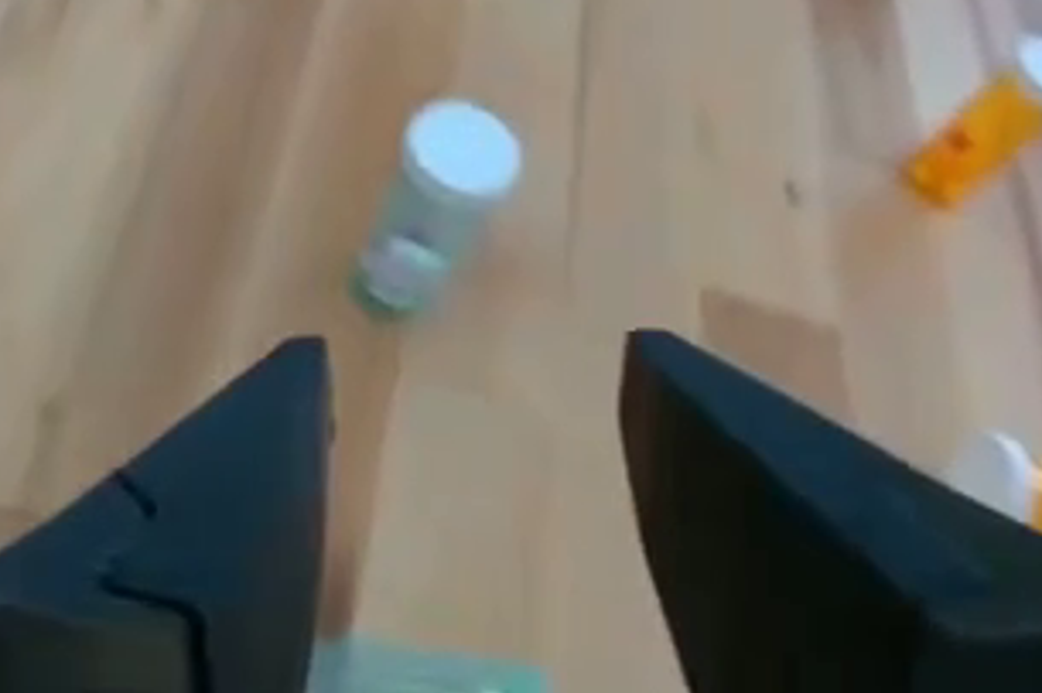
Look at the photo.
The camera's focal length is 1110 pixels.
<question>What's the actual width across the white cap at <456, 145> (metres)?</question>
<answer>About 0.028 meters.</answer>
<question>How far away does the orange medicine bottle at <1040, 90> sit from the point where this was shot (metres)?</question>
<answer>About 0.335 meters.</answer>
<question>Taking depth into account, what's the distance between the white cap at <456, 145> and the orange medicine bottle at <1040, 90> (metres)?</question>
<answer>About 0.203 meters.</answer>
